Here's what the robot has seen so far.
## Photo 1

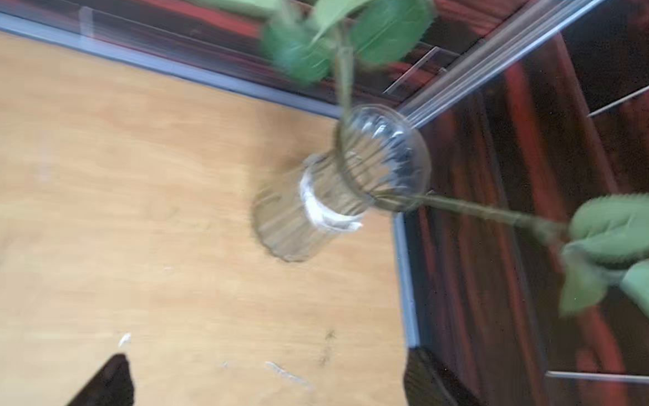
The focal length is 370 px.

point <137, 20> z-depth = 42.2 centimetres
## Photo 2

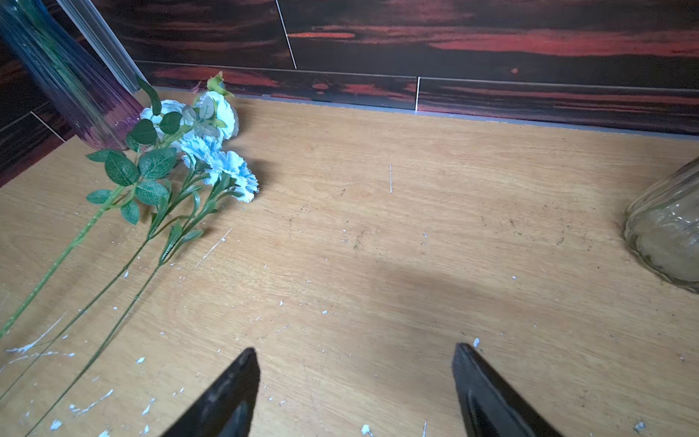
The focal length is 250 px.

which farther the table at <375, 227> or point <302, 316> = the table at <375, 227>
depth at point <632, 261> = 24.3 centimetres
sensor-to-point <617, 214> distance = 27.3 centimetres
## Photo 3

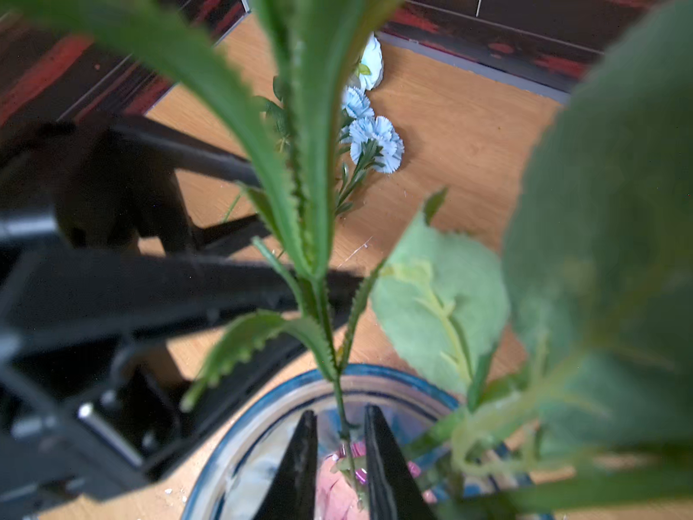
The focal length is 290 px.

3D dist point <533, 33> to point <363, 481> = 48.4 centimetres
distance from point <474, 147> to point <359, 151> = 14.6 centimetres
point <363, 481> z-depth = 19.8 centimetres
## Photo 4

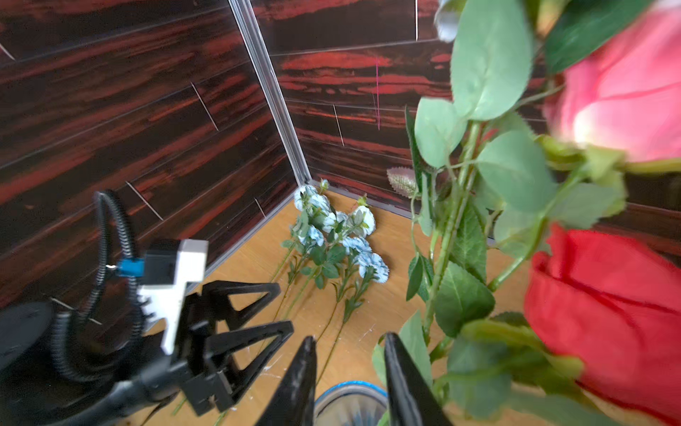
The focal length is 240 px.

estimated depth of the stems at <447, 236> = 14.3 centimetres
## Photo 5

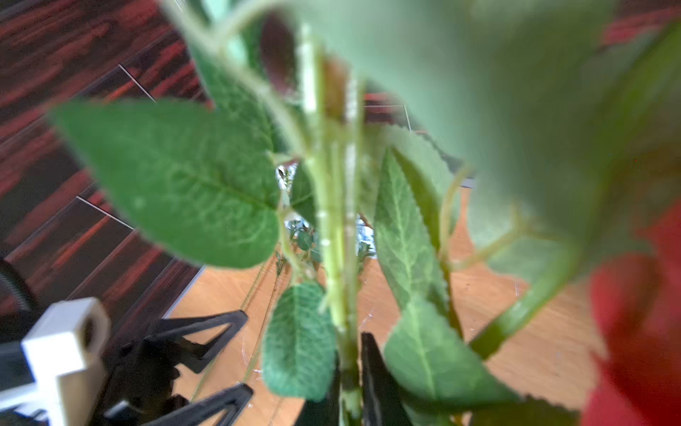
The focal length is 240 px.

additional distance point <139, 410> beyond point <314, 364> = 9.9 centimetres
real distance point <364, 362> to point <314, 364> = 1.7 centimetres
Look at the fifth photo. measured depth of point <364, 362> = 7.9 centimetres
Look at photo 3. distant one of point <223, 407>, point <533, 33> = point <533, 33>
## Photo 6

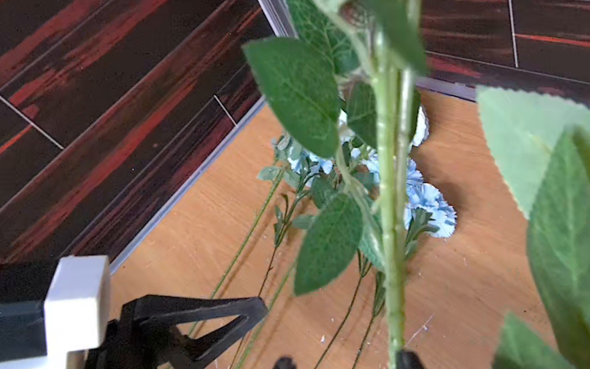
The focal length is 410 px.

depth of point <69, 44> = 60.9 centimetres
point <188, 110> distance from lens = 77.5 centimetres
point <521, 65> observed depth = 48.4 centimetres
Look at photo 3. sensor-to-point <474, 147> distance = 37.2 centimetres
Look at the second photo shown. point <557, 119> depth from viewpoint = 37.8 centimetres
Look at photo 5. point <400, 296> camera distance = 8.1 centimetres
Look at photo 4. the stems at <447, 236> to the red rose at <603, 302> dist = 6.6 centimetres
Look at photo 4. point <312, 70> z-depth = 58.7 centimetres
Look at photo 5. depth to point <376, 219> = 8.3 centimetres
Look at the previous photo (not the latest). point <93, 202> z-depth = 49.2 centimetres
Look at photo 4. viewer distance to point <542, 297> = 10.9 centimetres
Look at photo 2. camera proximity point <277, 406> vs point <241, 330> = point <277, 406>
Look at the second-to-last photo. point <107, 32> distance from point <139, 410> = 61.6 centimetres
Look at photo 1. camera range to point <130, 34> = 43.9 centimetres
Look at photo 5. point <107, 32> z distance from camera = 45.5 centimetres
